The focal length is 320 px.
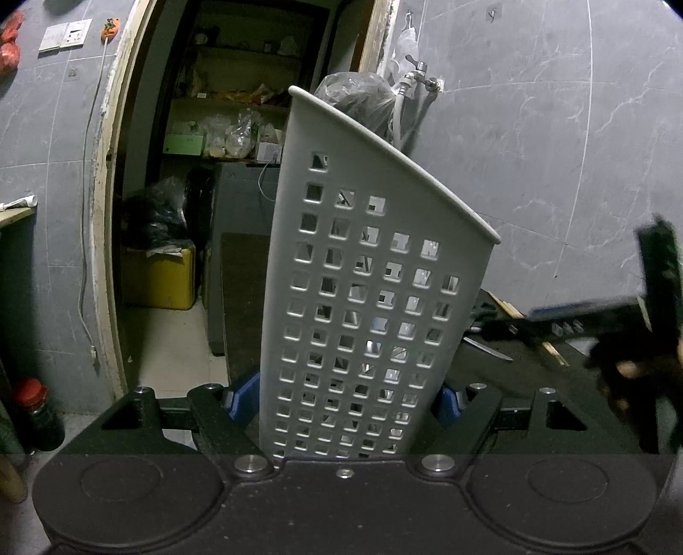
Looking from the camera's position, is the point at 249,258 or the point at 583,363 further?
the point at 249,258

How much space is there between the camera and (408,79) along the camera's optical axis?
0.706 meters

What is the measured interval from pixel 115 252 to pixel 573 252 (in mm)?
1195

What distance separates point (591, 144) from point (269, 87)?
6.589ft

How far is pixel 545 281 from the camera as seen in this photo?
492mm

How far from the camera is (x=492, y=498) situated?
50 mm

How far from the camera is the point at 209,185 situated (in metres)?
1.641

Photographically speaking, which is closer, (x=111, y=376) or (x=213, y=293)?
(x=111, y=376)

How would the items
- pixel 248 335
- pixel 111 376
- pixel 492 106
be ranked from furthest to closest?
pixel 111 376, pixel 492 106, pixel 248 335

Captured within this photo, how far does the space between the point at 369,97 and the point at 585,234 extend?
573mm

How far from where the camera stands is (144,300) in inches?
62.62

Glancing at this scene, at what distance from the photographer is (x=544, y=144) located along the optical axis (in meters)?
0.471

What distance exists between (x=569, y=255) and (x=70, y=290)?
4.144 feet

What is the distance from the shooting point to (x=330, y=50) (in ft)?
5.355

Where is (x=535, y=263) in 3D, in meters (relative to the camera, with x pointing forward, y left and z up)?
(0.512, -0.353, 0.057)

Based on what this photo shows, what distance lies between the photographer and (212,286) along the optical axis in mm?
1330

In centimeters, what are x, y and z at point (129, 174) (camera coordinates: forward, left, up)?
(155.0, 131.0, 73.4)
